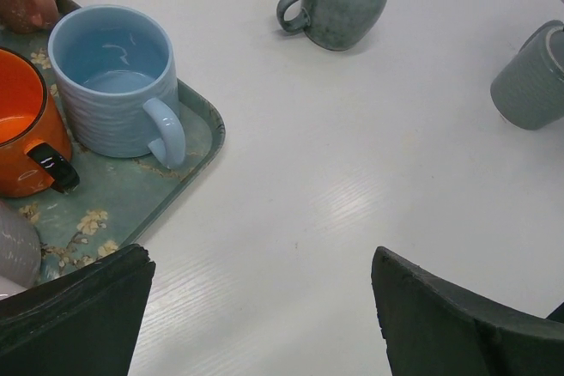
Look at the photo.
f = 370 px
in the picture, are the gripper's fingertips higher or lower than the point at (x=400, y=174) Lower
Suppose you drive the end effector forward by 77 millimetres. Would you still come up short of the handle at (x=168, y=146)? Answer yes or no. Yes
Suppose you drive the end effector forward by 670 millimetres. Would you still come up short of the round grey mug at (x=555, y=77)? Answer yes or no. No
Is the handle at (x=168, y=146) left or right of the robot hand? Left
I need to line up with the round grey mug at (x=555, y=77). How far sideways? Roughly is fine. Right 32 centimetres
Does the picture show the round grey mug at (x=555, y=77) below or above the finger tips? Above
